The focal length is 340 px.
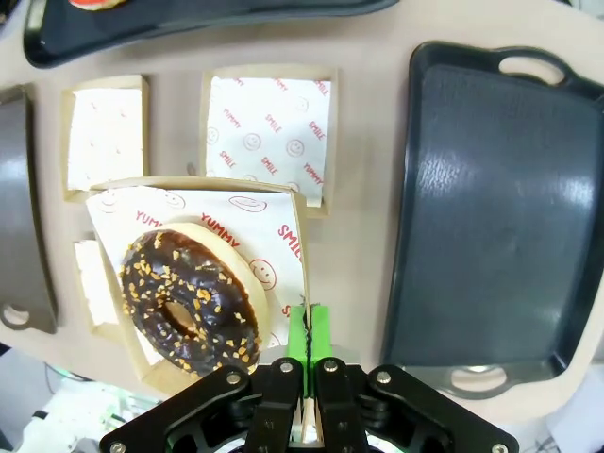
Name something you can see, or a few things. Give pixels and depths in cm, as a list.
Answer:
- chocolate donut (218,300): 14.0 cm

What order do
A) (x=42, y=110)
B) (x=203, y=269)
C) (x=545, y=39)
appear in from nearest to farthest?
(x=203, y=269) → (x=545, y=39) → (x=42, y=110)

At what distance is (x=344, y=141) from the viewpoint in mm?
334

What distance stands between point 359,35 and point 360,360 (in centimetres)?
37.4

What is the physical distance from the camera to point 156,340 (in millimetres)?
161

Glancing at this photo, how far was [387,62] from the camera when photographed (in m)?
0.307

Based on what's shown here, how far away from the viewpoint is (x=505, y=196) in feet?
1.063

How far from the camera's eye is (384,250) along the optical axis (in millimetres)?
362

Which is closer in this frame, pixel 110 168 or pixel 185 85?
pixel 185 85

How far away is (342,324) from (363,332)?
0.029 m

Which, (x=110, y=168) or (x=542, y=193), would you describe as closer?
(x=542, y=193)

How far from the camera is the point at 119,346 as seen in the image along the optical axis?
0.447 metres

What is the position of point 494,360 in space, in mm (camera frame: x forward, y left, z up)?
(381, -253, -167)

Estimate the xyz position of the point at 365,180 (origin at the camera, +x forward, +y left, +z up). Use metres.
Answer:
(0.343, -0.064, 0.054)

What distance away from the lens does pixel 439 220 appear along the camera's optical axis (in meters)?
0.340

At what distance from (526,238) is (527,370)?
19.5cm

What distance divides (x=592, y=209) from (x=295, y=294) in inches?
15.66

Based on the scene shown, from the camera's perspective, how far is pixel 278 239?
0.474 feet
